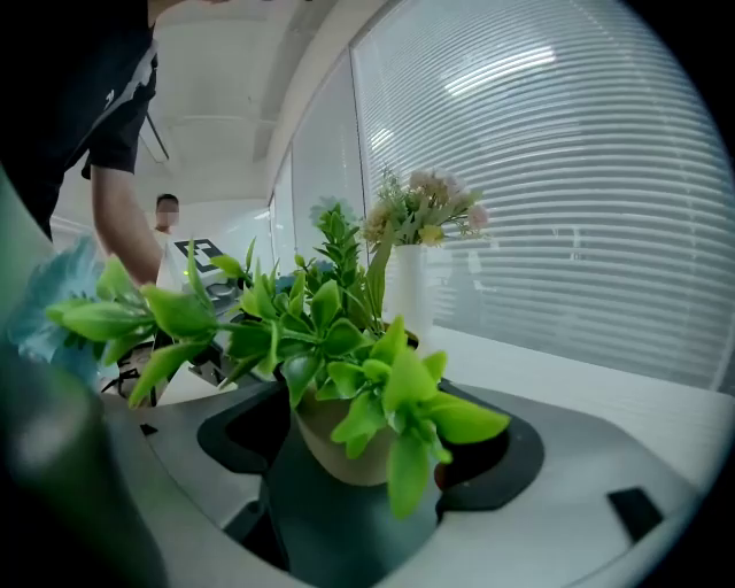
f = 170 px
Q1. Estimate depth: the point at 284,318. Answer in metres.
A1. It's about 0.087m away.

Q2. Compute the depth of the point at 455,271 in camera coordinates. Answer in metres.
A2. It's 0.433m away.

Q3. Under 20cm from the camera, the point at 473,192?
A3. No

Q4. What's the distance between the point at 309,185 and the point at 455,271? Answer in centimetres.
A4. Straight line: 120.7cm.

